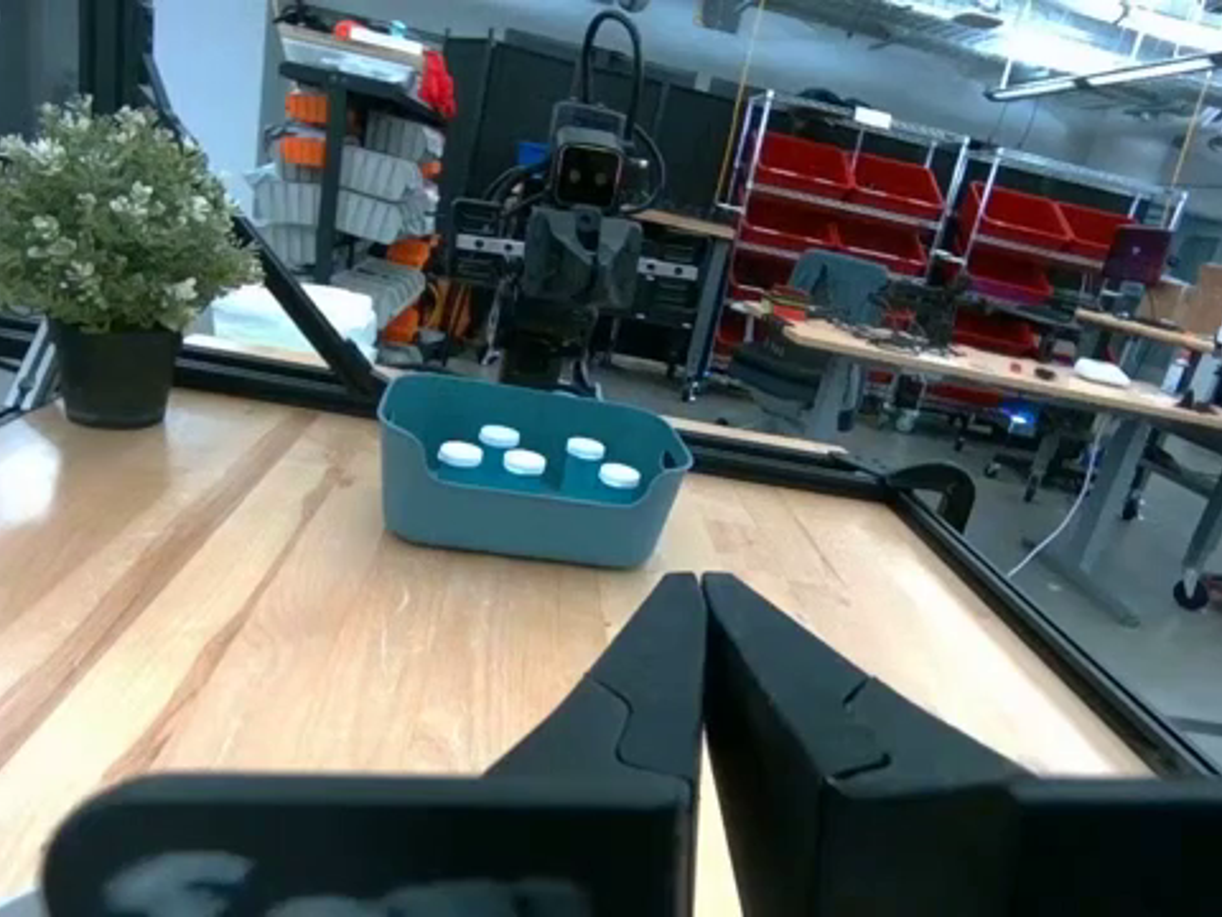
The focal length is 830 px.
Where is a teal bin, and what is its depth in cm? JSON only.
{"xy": [444, 513], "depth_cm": 50.8}
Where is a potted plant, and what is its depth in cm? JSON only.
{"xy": [92, 245], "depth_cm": 51.2}
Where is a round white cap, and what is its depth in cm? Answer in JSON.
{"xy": [619, 475], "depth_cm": 53.8}
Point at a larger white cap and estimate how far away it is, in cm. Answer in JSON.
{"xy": [500, 436], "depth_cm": 55.8}
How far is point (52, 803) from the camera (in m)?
0.284
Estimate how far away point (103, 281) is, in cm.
51.9
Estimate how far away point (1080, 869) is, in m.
0.035
